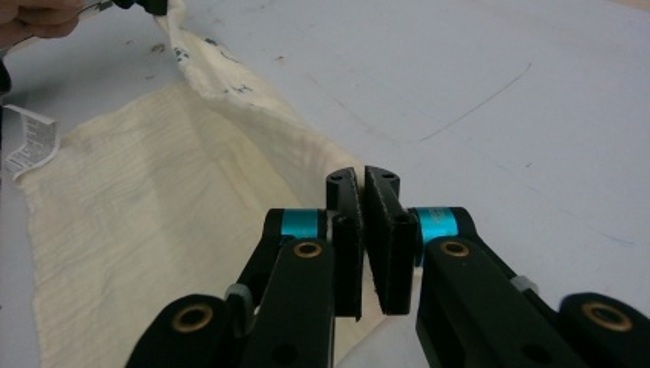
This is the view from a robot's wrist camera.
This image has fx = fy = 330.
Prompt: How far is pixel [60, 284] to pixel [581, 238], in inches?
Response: Just about 11.7 in.

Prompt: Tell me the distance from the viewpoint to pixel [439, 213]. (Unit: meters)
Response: I'd estimate 0.084 m.

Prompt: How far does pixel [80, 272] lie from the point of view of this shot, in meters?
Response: Roughly 0.207 m.

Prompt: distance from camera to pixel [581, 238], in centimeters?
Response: About 16.7 cm.

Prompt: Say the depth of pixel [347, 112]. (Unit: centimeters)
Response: Depth: 25.2 cm.

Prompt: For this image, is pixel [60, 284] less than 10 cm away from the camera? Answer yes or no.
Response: No

